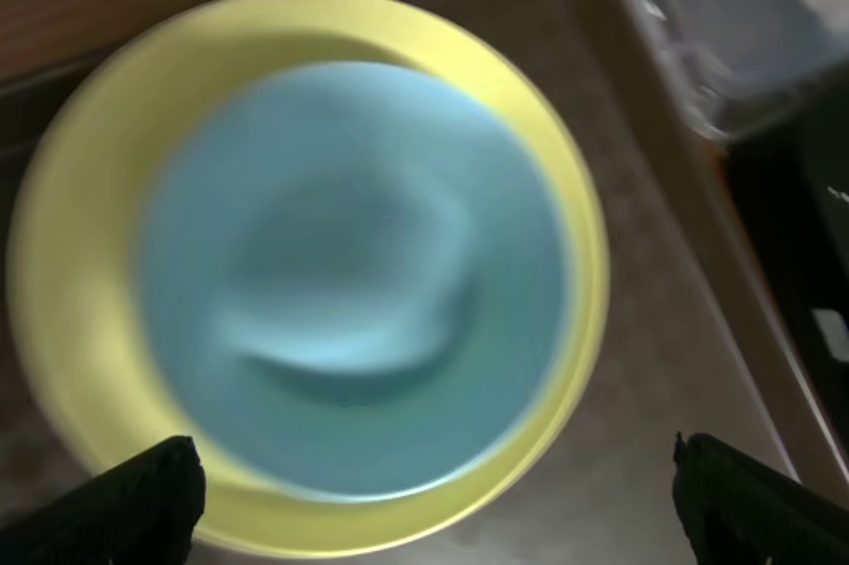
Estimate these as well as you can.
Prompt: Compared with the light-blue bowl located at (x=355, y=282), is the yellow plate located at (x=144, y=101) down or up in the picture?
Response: up

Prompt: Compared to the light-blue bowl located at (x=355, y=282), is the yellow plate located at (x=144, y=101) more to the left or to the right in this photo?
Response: left

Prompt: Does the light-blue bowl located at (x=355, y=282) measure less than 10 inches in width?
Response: yep

